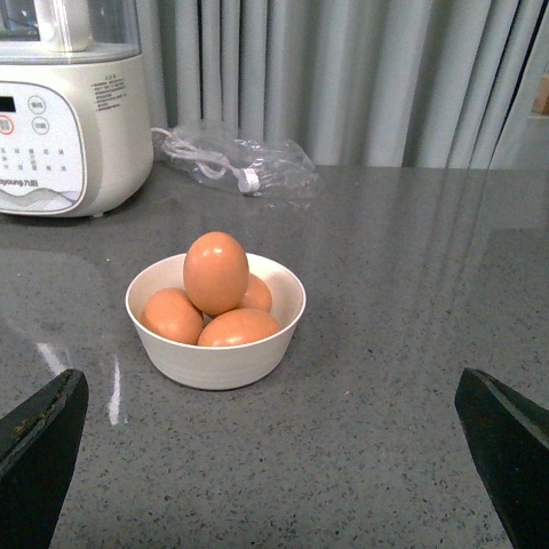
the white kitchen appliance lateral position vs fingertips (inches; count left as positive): +7.1
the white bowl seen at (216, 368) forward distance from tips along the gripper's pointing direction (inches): 5.1
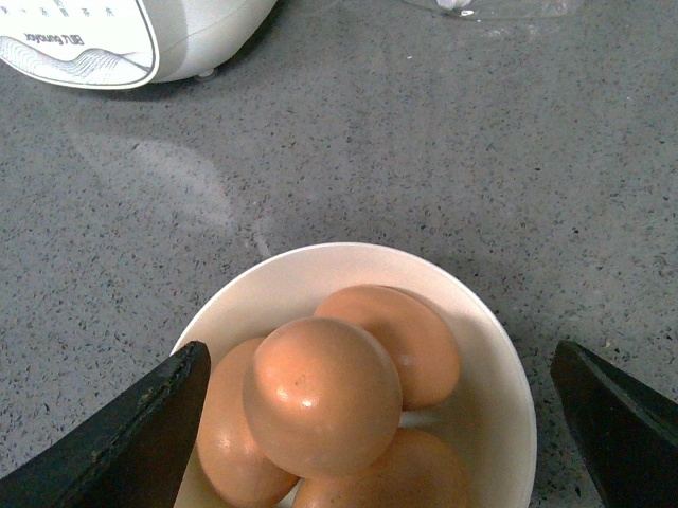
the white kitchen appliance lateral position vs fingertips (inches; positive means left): +5.6
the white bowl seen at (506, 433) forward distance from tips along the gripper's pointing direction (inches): 0.2
